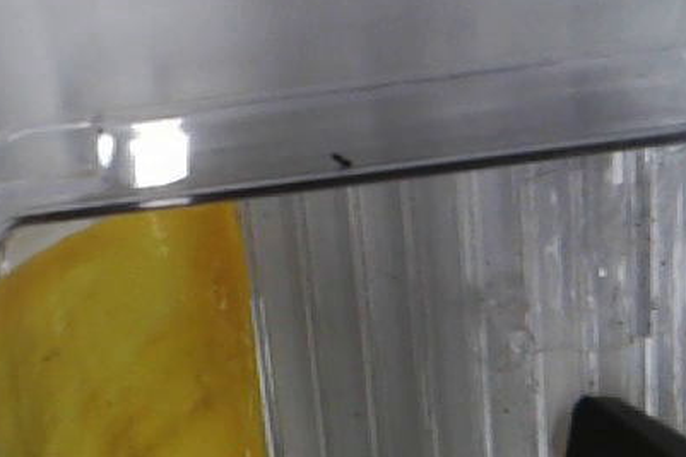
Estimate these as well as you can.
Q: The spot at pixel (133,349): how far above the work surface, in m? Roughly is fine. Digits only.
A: 0.02
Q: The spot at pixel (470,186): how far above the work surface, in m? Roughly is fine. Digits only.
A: 0.00
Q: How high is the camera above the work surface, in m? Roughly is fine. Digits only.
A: 0.17
